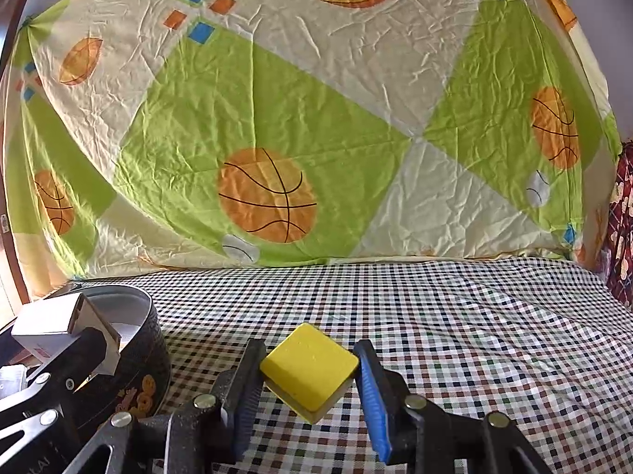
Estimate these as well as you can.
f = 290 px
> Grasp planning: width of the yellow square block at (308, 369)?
32 millimetres.
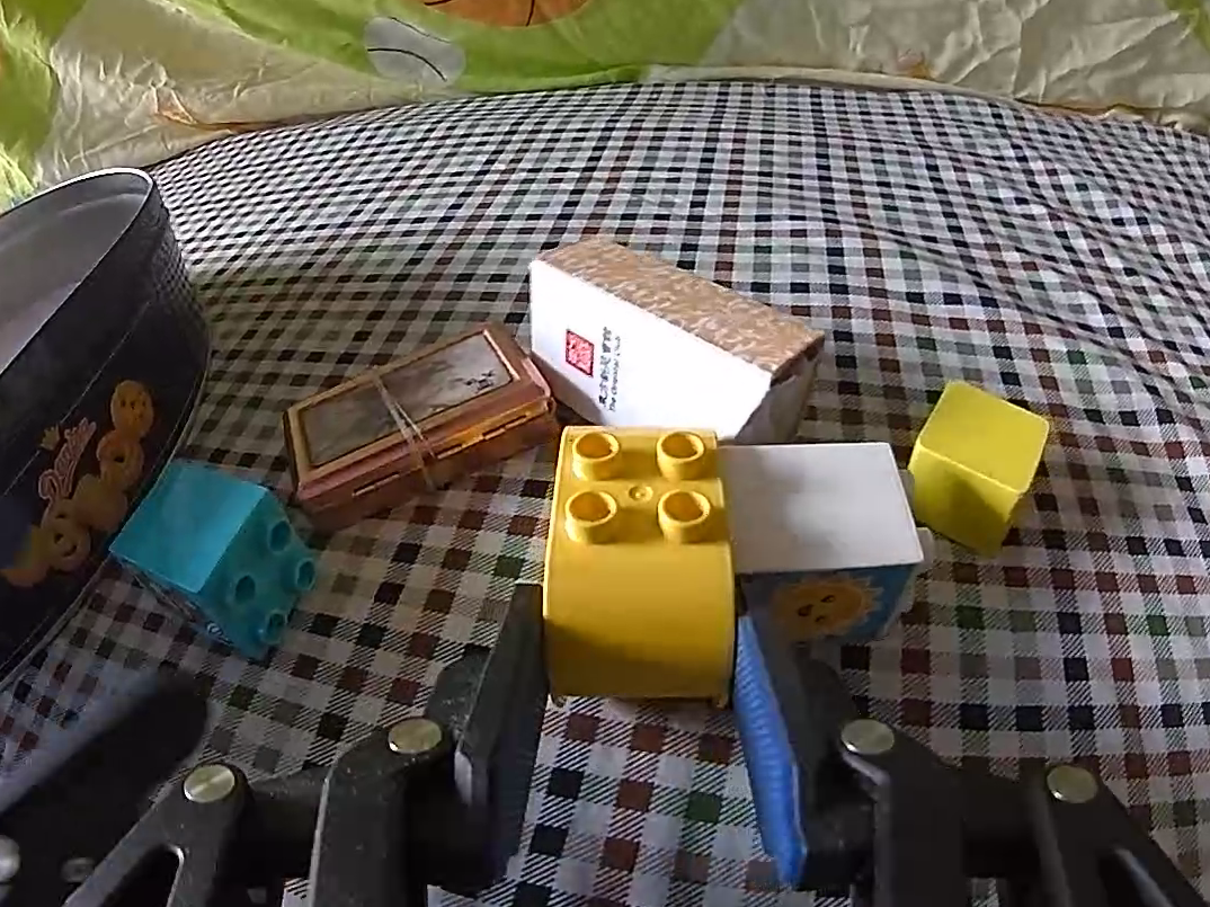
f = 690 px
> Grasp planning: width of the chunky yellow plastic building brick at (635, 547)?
30 millimetres.
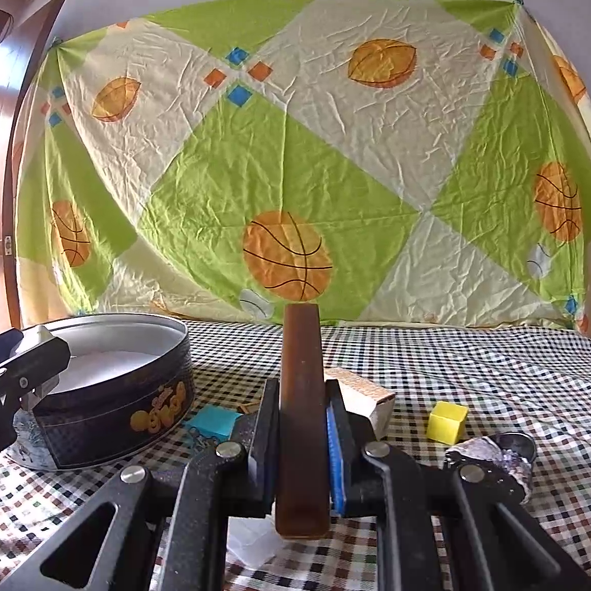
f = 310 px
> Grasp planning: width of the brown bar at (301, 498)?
15 millimetres.
